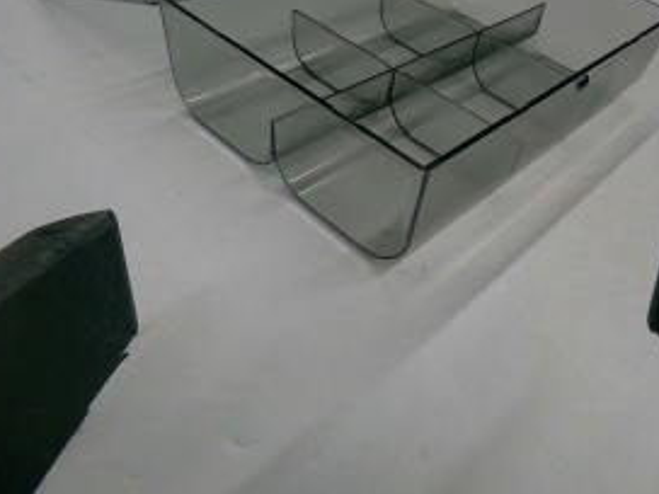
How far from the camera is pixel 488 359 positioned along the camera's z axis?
5.86 inches

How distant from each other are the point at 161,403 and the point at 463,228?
0.113 metres

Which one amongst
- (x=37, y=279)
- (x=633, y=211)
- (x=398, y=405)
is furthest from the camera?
(x=633, y=211)

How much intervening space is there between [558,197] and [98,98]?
18.7 centimetres

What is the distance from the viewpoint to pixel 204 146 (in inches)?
7.93

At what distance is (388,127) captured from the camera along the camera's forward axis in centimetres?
21.4

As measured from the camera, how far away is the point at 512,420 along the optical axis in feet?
0.448

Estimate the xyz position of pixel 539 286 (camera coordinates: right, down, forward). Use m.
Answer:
(0.070, 0.013, 0.169)

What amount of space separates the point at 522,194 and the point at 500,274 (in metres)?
0.045

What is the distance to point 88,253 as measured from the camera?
0.075 meters

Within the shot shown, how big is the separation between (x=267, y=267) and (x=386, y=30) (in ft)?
0.536

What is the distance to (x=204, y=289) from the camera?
6.18 inches

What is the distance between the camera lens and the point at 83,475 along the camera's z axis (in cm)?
11.9

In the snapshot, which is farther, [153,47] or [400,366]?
[153,47]

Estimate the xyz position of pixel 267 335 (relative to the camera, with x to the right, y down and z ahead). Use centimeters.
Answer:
(-1.7, 2.5, 14.8)

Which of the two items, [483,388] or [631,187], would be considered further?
[631,187]

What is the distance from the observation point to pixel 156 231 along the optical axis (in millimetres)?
171

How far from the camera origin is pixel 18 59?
0.748ft

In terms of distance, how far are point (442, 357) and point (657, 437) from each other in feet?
0.205

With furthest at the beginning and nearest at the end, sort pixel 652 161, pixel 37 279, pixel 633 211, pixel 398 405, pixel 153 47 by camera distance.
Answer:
pixel 153 47 > pixel 652 161 > pixel 633 211 > pixel 398 405 > pixel 37 279

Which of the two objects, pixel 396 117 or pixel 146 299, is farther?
pixel 396 117

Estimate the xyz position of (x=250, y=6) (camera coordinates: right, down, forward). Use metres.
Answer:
(-0.031, -0.096, 0.213)

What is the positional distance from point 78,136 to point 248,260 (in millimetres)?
86
